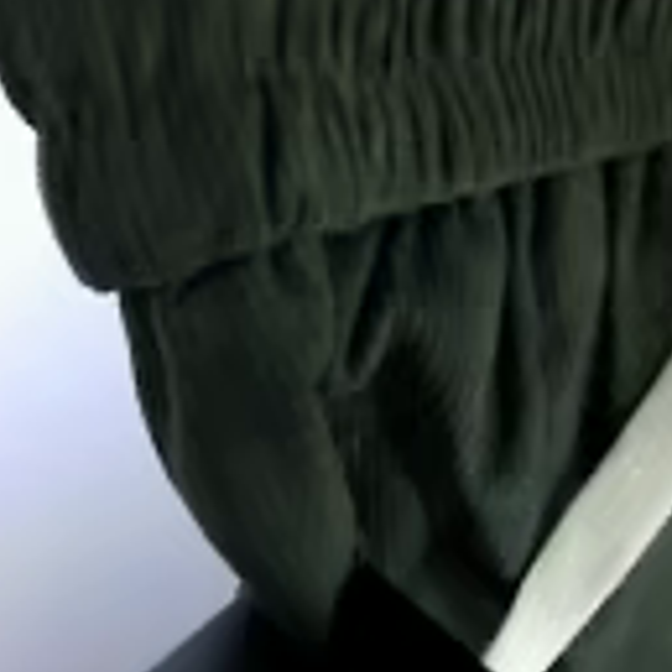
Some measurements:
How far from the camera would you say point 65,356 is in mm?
163
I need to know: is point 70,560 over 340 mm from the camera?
no
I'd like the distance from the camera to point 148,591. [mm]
178
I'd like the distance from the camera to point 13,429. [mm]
162
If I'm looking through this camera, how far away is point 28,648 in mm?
171
